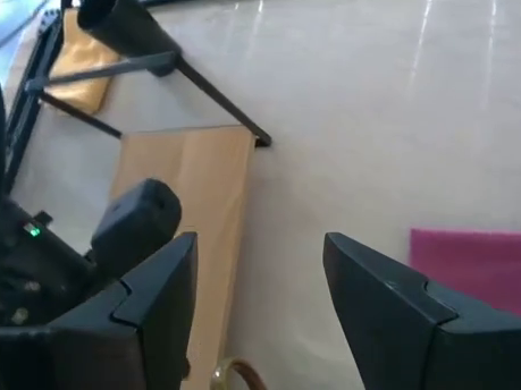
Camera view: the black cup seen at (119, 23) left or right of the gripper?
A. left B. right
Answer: A
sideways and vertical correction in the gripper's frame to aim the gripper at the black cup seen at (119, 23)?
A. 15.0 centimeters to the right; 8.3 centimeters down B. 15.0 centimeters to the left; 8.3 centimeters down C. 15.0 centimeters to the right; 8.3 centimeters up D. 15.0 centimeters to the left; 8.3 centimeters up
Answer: D
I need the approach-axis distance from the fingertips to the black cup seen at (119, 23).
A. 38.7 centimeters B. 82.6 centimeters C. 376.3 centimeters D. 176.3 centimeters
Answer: A
